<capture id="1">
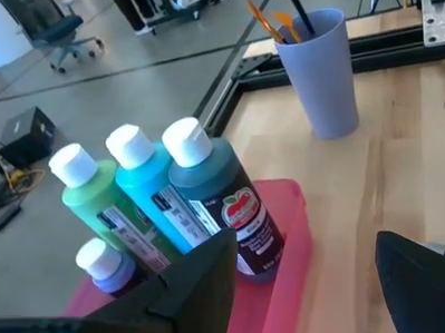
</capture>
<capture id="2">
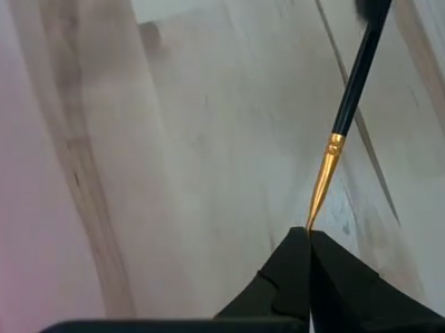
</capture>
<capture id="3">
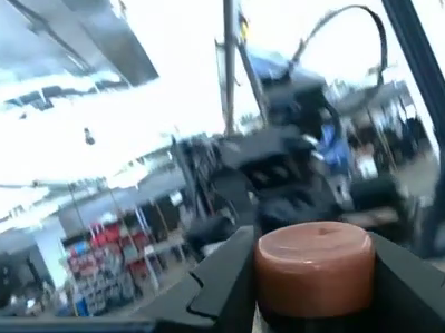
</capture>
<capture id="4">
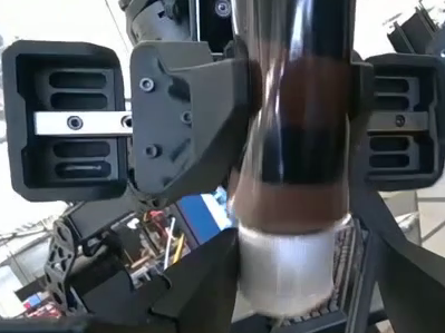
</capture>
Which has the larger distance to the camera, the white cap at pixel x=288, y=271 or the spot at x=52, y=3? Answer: The spot at x=52, y=3.
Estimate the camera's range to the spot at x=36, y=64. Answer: 15.3 cm.
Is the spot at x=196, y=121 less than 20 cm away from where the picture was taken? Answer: Yes.
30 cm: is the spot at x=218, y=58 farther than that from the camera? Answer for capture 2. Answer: No.
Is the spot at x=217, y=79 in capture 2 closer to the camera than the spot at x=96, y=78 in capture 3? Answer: Yes.
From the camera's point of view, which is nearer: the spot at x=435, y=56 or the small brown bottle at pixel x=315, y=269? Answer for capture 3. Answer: The small brown bottle at pixel x=315, y=269.
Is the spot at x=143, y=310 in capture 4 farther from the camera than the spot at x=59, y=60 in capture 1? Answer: No.
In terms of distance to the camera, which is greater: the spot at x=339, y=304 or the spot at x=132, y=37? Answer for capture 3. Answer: The spot at x=132, y=37.
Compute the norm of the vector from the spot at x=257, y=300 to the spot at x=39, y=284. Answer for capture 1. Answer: 190.2 cm.
